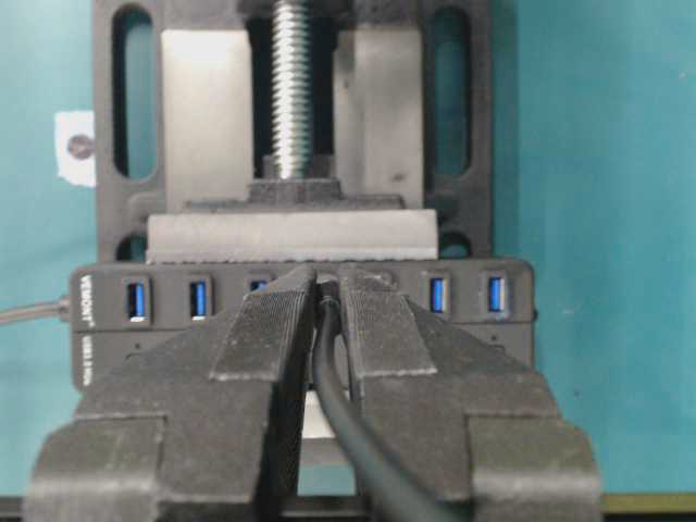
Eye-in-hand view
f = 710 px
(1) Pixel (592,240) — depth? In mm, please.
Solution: approximately 304 millimeters
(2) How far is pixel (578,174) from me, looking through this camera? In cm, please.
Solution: approximately 30.2 centimeters
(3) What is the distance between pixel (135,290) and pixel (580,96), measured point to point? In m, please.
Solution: approximately 0.199 meters
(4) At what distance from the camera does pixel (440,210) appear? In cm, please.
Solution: approximately 28.9 centimeters
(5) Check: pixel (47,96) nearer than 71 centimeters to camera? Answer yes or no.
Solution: yes
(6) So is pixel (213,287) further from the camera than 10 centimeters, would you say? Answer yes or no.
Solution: yes
